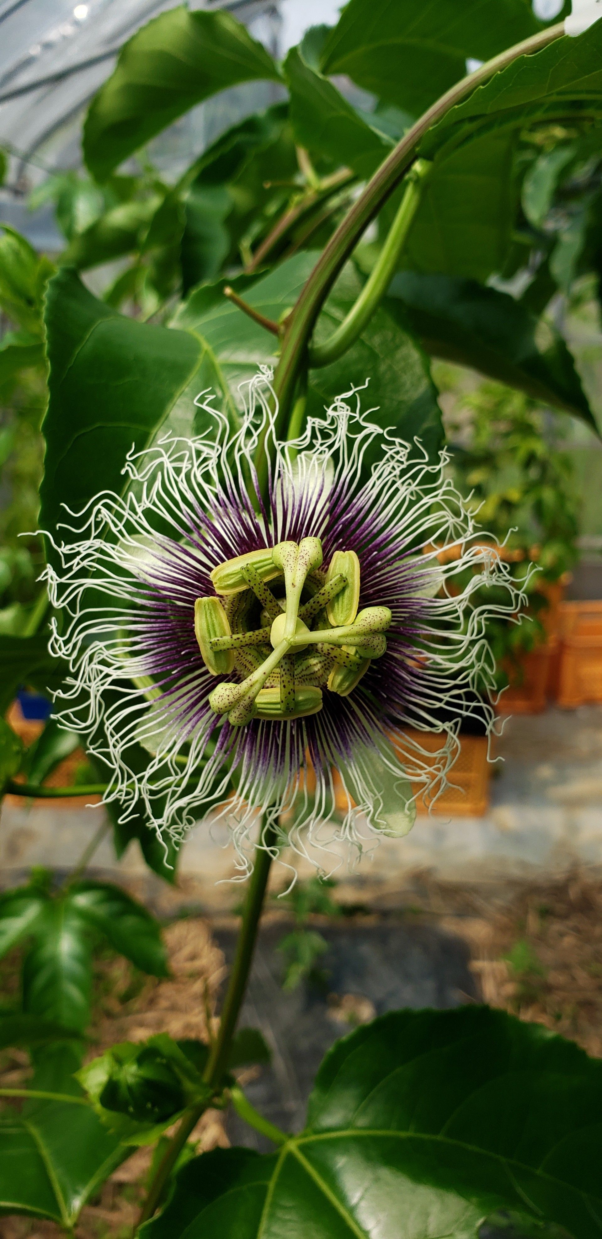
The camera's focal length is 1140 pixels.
The real width of the flower center seen at x=286, y=630 is roughly 3 centimetres.
The depth of the flower center seen at x=286, y=630 is 16 centimetres.
